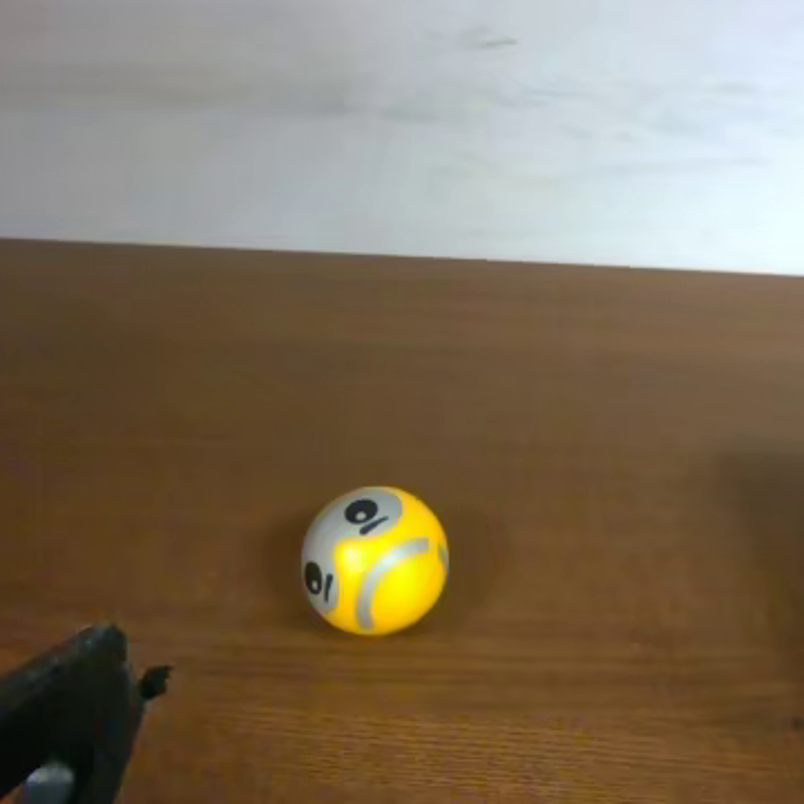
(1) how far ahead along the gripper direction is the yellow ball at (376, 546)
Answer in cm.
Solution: I'd say 14.7 cm.
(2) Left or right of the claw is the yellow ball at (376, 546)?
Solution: From what I can see, left.
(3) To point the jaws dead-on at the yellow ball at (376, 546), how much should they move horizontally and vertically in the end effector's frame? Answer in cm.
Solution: Shift 4.2 cm to the left and 9.3 cm down.
